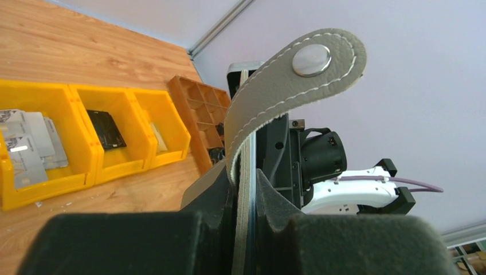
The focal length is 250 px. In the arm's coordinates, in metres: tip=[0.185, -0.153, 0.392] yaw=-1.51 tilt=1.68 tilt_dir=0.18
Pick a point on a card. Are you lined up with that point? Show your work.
Card: pixel (29, 172)
Spot straight below the gripper: below the image
Gap right in the image: about -0.103 m
Gap up in the image: about 0.149 m
Image right, in the arm's axes = (cos(yaw), sin(yaw)) = (cos(-1.51), sin(-1.51)) = (0.061, -0.998)
Image up, in the arm's axes = (-sin(yaw), cos(yaw)) = (0.998, 0.061)
Move = gap right * image right + gap up * image up = -0.103 * (0.061, -0.998) + 0.149 * (0.998, 0.061) = (0.142, 0.112) m
Target = tip + move = (0.185, -0.153) + (0.142, 0.112) = (0.327, -0.041) m
Distance to move = sqrt(0.142^2 + 0.112^2) = 0.181 m
Lined up (within 0.02 m)? 0.181 >= 0.02, so no
